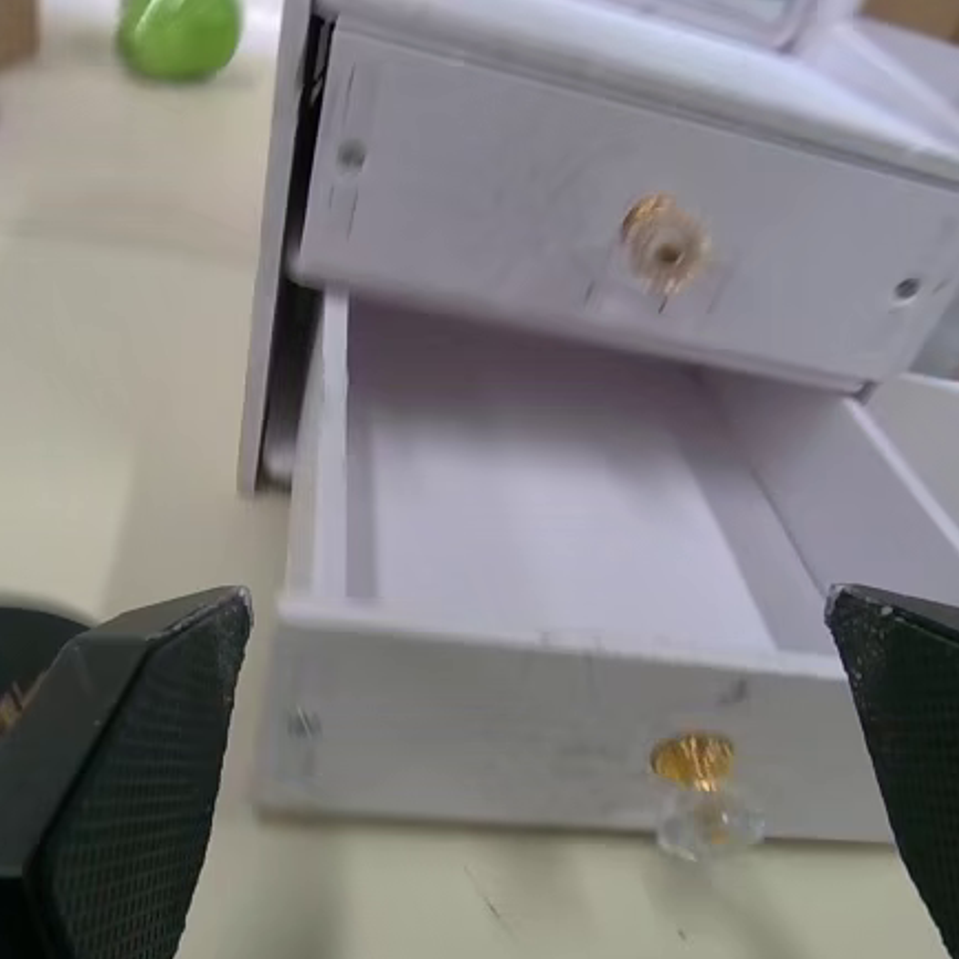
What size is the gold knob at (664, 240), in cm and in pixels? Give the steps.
True span ~ 1.6 cm
Opposite edges: (634, 271), (689, 216)
Span in the image = sqrt((689 - 634)**2 + (271 - 216)**2) = 78 px
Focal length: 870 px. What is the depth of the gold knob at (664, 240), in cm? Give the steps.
Depth = focal length * true span / span in the image = 870 * 1.6 / 78 = 17.8 cm
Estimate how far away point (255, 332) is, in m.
0.202
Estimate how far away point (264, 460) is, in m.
0.232
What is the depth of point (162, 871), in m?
0.073
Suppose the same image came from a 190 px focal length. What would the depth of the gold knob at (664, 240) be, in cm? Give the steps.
Depth = focal length * true span / span in the image = 190 * 1.6 / 78 = 3.9 cm
